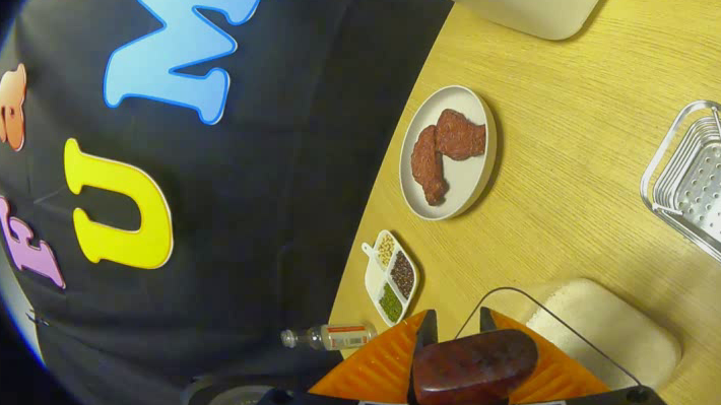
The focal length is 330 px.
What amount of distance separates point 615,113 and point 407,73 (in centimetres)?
47.3

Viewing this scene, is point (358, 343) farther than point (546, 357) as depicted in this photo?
Yes

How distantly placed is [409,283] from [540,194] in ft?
0.874

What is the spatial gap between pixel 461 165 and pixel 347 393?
376 mm

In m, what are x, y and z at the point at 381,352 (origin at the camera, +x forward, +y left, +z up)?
(0.108, -0.004, -0.062)

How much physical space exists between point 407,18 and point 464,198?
0.443 m

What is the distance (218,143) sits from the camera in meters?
0.606

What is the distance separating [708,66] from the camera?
0.120m

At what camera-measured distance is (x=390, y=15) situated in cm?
54.6

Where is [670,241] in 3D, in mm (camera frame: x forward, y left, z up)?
(163, -232, -42)

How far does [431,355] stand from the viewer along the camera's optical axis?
84 millimetres

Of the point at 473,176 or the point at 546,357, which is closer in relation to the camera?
the point at 546,357

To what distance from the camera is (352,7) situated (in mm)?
524

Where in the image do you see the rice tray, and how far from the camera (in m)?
[618,340], 0.179 m

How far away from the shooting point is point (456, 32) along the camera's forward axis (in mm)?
461

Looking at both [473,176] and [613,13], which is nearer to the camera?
[613,13]

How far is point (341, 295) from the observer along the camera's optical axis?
30.94 inches

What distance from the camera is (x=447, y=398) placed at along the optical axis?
71 millimetres
